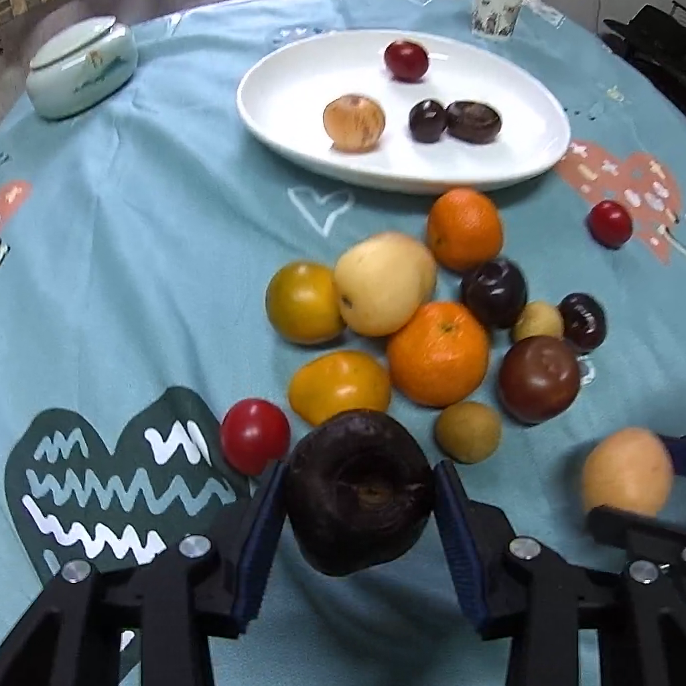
From which side should air be blown at the blue patterned cloth near (x=124, y=241) to move it away from the photo's middle, right or left?

right

Would turning the camera to the right make the blue patterned cloth near (x=124, y=241) drift toward the edge of the frame?

yes

